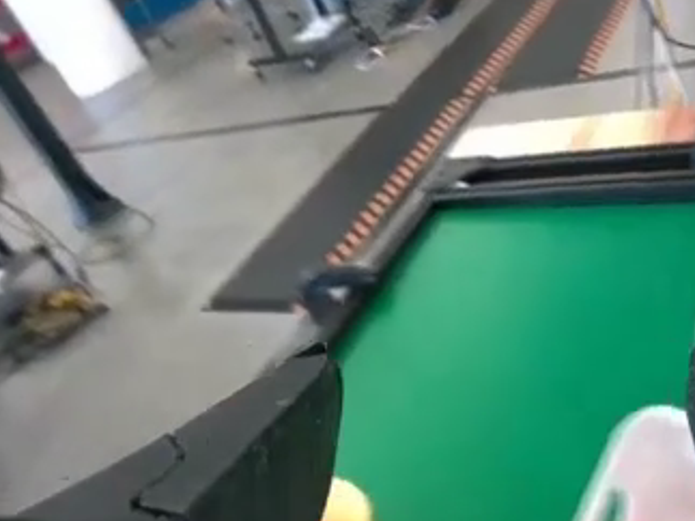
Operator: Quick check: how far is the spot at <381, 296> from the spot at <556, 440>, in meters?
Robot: 0.269 meters
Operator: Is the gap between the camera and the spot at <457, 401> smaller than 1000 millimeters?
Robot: yes
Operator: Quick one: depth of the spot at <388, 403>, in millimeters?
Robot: 573 millimeters
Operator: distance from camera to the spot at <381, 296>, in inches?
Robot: 27.6 inches
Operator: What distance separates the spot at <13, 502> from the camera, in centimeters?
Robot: 215.4 centimeters
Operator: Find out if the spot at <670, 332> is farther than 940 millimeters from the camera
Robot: no
